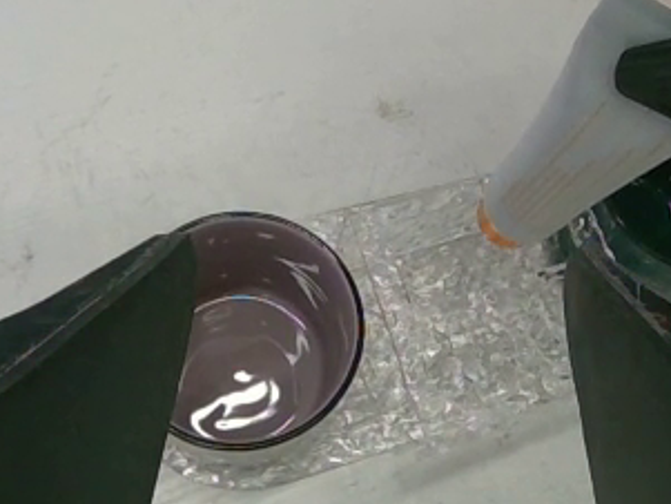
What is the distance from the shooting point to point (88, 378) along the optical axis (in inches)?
4.22

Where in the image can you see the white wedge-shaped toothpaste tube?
(571, 126)

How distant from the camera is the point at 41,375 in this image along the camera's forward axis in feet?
0.308

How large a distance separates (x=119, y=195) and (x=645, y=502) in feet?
1.201

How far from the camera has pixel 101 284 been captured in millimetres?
121

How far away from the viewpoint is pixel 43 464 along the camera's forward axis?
0.096m

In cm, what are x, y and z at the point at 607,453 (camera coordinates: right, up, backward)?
(3.6, -2.7, -11.7)

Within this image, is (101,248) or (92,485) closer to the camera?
(92,485)

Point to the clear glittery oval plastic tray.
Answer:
[467,308]

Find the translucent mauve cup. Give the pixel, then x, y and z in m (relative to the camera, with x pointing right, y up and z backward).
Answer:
(255, 331), at (-0.035, -0.035, -0.406)

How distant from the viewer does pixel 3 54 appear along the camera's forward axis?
45.1 centimetres

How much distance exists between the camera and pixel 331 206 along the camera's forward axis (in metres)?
0.443

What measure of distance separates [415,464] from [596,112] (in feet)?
0.728

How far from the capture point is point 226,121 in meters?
0.452

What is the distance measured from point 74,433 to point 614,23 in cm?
16.0

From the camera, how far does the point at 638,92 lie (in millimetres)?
210

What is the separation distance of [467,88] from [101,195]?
199 millimetres

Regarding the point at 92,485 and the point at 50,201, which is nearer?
the point at 92,485

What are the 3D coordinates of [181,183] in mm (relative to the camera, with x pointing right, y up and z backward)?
(-75, 34, -438)

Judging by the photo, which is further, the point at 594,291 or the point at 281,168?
the point at 281,168
